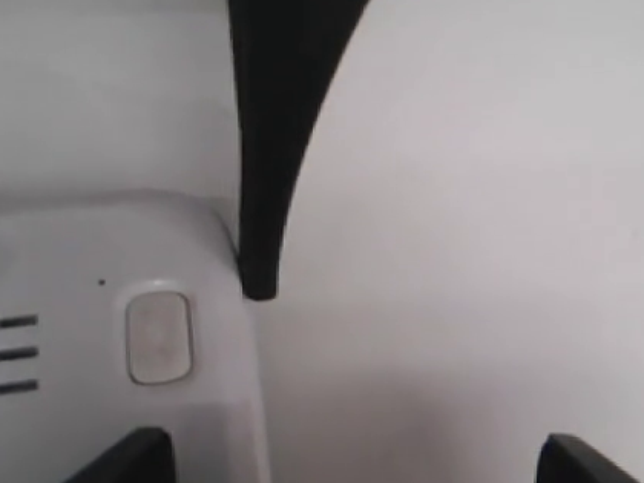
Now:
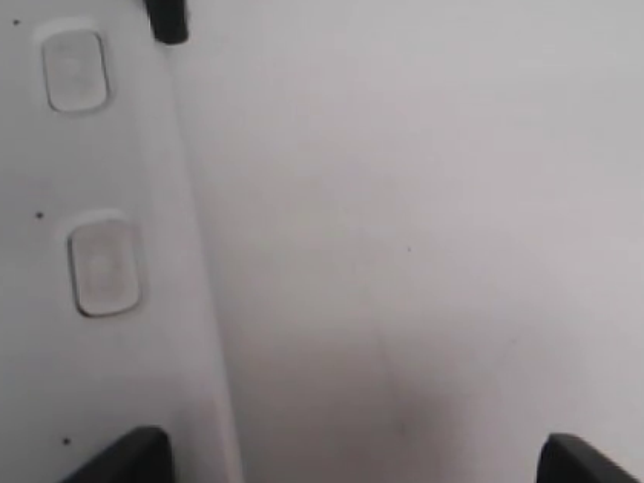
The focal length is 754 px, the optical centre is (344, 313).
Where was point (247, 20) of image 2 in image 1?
[316, 300]
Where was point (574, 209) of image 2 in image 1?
out of view
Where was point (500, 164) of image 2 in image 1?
hidden
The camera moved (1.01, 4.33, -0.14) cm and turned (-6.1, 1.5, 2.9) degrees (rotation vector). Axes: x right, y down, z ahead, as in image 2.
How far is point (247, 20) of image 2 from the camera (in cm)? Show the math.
Match in image 1: (316, 300)
Lens distortion: small
With the camera's turn undone = (316, 300) rotated by (6.1, -1.5, -2.9) degrees = (293, 221)
Disparity in y = 221 − 20 = 201 px
Pixels from centre = 221 − 313 = -92 px
Depth = (focal length × move down − pixels from centre × move ahead) ÷ disparity = (754 × 4.33 − (-92) × (-0.14)) ÷ 201 = (3264.82 − 12.88) ÷ 201 = 3251.94 ÷ 201 = 16.2 cm
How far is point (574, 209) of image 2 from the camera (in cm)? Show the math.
Match in image 1: out of view, so can't triangulate
Depth by eye ≈ 15.5 cm
